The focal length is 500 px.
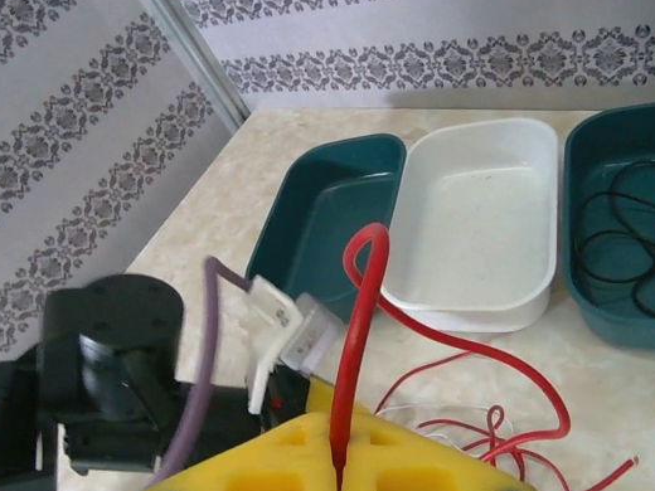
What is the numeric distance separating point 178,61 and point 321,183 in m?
0.383

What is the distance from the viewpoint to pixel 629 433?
0.371 meters

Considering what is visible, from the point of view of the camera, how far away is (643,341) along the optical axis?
0.381 m

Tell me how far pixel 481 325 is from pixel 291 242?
0.895ft

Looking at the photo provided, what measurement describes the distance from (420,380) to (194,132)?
25.27 inches

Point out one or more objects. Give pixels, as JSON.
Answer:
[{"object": "red cable", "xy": [357, 311]}]

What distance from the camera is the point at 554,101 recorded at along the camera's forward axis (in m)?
0.607

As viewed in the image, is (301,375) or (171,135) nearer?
(301,375)

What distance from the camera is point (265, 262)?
0.584m

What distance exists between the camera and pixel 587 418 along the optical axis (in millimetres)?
389

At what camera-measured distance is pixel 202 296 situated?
669mm

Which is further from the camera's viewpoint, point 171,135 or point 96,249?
point 171,135

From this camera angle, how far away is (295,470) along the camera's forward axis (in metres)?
0.070

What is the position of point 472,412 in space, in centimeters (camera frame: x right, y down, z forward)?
(12.7, 14.6, 42.9)

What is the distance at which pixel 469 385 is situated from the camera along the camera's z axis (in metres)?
0.444

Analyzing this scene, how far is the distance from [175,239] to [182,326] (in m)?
0.544

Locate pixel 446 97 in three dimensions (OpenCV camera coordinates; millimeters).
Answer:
(165, -205, 689)
